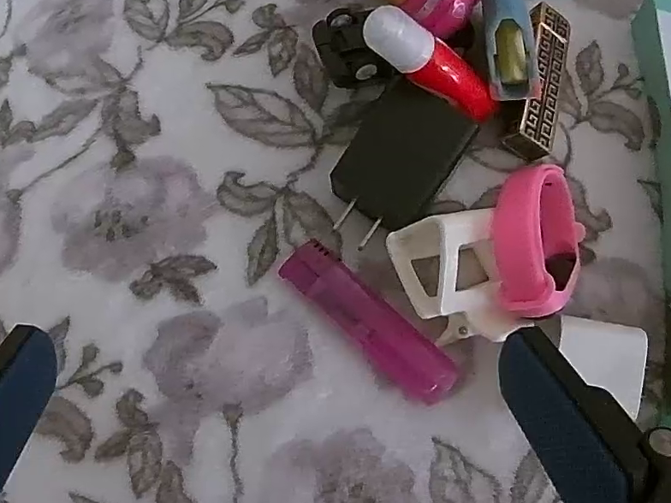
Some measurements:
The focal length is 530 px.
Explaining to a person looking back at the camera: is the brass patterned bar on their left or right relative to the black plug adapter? Left.
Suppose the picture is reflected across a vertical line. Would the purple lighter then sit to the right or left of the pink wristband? Right.
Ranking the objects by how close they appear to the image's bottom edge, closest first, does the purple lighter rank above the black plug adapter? Yes.
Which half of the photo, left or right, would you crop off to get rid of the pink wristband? Right.
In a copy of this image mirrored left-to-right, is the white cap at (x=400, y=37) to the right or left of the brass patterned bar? Right.
